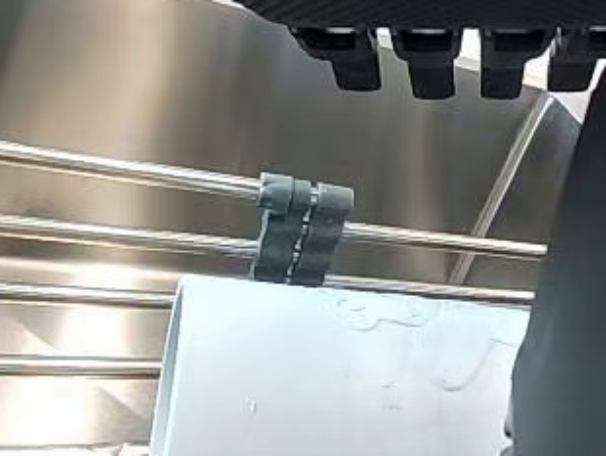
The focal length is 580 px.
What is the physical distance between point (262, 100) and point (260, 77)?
15mm

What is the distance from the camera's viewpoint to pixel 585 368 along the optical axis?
0.190 feet

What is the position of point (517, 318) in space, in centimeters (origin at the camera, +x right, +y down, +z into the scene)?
(6.6, 2.9, 17.5)

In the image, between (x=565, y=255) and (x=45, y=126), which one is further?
(x=45, y=126)

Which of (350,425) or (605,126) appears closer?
(605,126)

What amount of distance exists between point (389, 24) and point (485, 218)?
396mm

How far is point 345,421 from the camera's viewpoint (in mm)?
153

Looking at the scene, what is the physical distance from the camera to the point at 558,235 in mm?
64

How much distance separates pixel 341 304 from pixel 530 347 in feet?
0.345

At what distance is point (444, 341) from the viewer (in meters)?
0.169

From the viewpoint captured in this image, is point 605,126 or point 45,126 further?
point 45,126

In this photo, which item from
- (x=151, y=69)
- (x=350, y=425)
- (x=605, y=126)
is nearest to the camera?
(x=605, y=126)

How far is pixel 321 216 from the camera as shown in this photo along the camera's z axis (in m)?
0.192

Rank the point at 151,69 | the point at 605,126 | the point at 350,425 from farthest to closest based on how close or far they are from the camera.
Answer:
the point at 151,69
the point at 350,425
the point at 605,126

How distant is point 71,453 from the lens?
169 millimetres

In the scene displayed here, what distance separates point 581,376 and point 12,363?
0.161 metres

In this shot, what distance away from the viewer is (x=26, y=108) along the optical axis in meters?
0.375

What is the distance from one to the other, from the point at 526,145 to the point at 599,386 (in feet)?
1.298

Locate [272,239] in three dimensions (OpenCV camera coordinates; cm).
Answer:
(-0.9, 0.4, 19.6)

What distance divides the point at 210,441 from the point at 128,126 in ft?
0.898

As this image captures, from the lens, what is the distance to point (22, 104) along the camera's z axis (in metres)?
0.374

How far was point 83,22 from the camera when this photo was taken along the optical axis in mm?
361

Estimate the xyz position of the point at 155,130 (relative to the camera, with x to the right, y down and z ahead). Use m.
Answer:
(-0.086, -0.060, 0.387)
